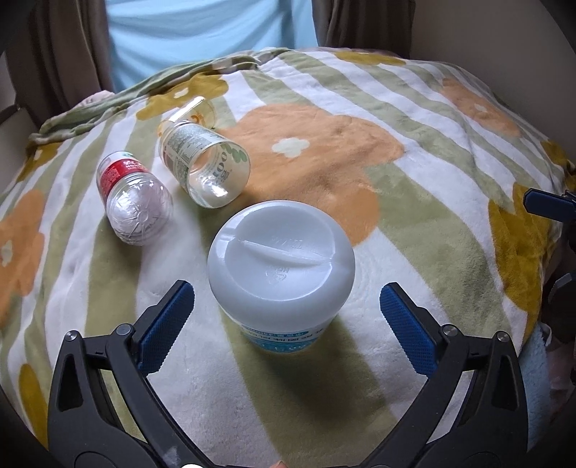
Say which is more distant from the camera: the spot at pixel (457, 322) or the red label at (122, 173). Answer in a sentence.
Answer:
Of the spot at pixel (457, 322) and the red label at (122, 173), the one farther from the camera is the red label at (122, 173).
Say which is more distant from the camera: the spot at pixel (135, 140) or the spot at pixel (276, 396). Answer in a sentence.
Answer:
Of the spot at pixel (135, 140) and the spot at pixel (276, 396), the one farther from the camera is the spot at pixel (135, 140).
Say which is more distant from the camera: the spot at pixel (433, 298) or the spot at pixel (273, 265). Answer in a sentence.
Answer:
Of the spot at pixel (433, 298) and the spot at pixel (273, 265), the one farther from the camera is the spot at pixel (433, 298).
Say which is more distant from the camera: the spot at pixel (242, 39) or the spot at pixel (344, 218). Answer in a sentence.
Answer:
Of the spot at pixel (242, 39) and the spot at pixel (344, 218), the one farther from the camera is the spot at pixel (242, 39).
